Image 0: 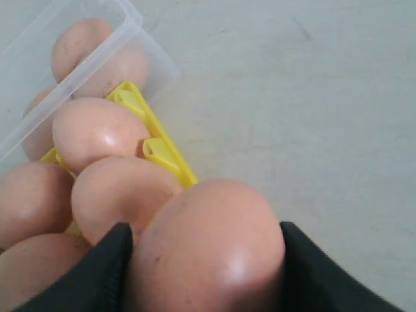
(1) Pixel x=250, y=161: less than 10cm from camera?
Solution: no
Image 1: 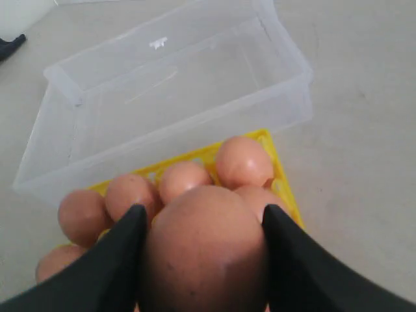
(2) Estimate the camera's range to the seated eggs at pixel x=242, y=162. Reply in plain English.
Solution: It's 22.2cm away.
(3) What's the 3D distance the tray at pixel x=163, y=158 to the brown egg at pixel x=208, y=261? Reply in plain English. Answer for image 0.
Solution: Close to 9.1cm.
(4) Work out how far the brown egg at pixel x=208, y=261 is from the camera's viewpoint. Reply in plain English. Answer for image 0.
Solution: Close to 8.6cm.
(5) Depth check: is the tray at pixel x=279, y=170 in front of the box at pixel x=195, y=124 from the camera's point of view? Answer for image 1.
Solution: yes
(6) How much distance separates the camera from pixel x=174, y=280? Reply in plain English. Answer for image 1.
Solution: Roughly 8.5cm from the viewpoint.
